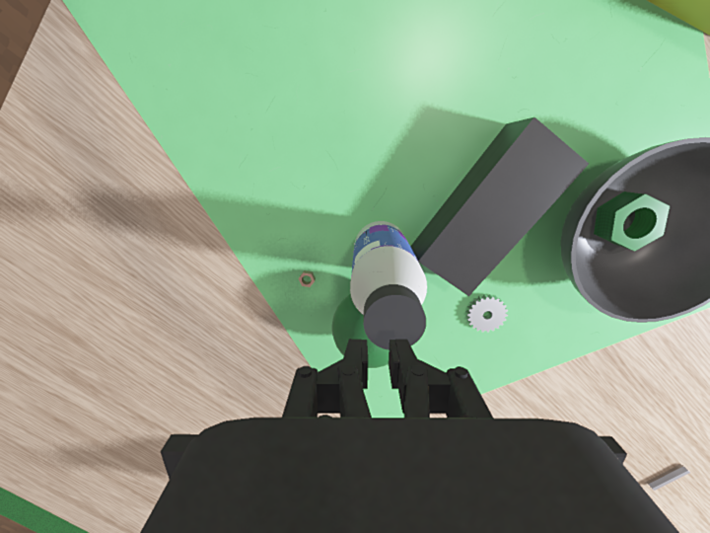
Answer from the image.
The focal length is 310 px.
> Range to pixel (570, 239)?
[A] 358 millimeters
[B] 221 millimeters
[B] 221 millimeters
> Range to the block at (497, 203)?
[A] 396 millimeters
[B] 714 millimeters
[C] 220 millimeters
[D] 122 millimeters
[C] 220 millimeters
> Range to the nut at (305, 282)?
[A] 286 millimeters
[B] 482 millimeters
[A] 286 millimeters
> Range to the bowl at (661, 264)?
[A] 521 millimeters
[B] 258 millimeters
[B] 258 millimeters
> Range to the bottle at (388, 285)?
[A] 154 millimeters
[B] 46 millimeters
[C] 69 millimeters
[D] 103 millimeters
[A] 154 millimeters
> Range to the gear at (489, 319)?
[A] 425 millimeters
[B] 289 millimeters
[B] 289 millimeters
